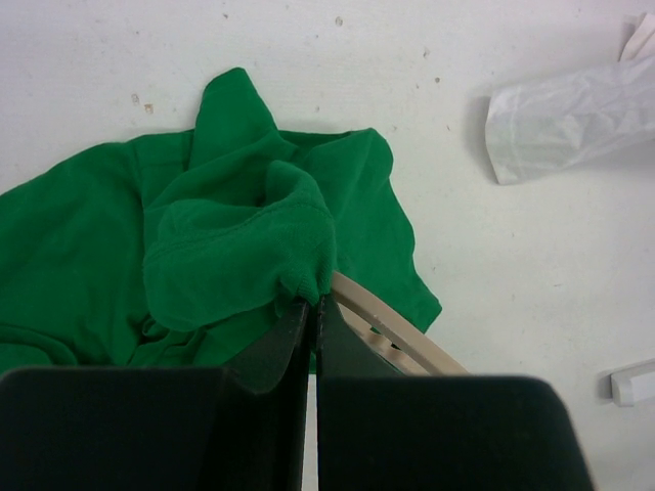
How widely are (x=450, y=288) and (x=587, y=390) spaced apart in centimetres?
22.2

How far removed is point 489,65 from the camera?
1.340ft

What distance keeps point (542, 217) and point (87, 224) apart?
426 millimetres

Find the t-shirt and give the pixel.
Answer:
[246, 241]

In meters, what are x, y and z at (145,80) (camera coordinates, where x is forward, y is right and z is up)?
(0.298, -0.142, 0.127)

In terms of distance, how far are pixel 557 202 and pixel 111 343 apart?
1.471 feet

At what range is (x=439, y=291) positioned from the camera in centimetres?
38.4

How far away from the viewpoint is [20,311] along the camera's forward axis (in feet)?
0.851

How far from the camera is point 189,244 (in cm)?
18.5

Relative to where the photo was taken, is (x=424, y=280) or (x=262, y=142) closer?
(x=262, y=142)

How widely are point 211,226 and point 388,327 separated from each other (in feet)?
0.316

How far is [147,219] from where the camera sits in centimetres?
27.0

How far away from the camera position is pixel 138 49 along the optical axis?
29.7 centimetres

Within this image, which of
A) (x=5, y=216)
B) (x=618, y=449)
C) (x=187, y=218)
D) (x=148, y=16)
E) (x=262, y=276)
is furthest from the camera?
(x=618, y=449)

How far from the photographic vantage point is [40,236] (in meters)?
0.261

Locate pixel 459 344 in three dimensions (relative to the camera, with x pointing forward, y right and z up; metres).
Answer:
(0.390, 0.123, -0.094)

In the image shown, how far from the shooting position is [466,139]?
15.61 inches

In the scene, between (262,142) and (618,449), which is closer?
(262,142)
